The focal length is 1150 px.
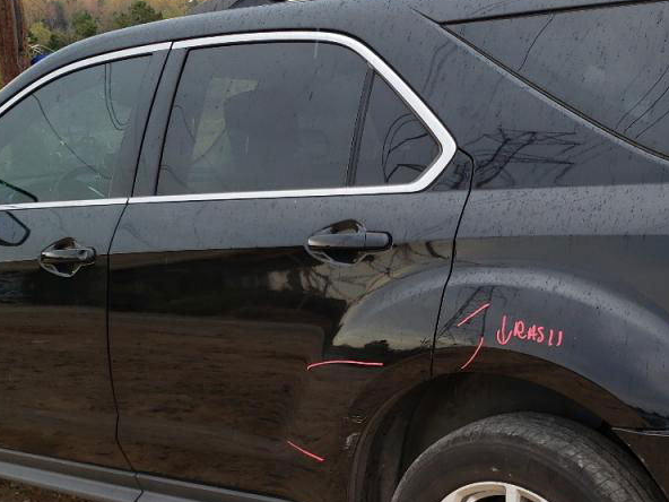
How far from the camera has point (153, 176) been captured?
358cm

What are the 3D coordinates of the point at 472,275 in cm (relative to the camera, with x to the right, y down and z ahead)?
(33, 6, 273)

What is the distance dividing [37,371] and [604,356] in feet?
6.71

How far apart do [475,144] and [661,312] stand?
2.22ft

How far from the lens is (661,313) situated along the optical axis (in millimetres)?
2426

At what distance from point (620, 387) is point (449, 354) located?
0.46m

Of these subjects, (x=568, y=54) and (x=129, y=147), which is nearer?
(x=568, y=54)

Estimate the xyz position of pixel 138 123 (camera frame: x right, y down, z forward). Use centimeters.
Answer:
(-61, -39, 367)

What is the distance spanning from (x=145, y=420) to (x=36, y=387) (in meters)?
0.50

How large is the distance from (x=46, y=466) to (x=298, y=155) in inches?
58.9

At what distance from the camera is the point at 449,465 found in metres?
2.75

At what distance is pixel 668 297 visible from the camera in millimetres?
2421

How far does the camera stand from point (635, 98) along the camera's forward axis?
2625mm

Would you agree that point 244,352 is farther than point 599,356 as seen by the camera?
Yes

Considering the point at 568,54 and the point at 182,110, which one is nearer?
the point at 568,54

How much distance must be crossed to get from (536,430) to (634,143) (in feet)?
2.28

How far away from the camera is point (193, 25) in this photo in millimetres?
3653

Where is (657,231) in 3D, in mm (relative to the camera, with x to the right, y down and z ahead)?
(700, -44, 2467)

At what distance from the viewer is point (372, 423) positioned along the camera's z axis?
2968 mm

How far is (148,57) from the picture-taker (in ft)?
12.2

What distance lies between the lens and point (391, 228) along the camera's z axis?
292 cm
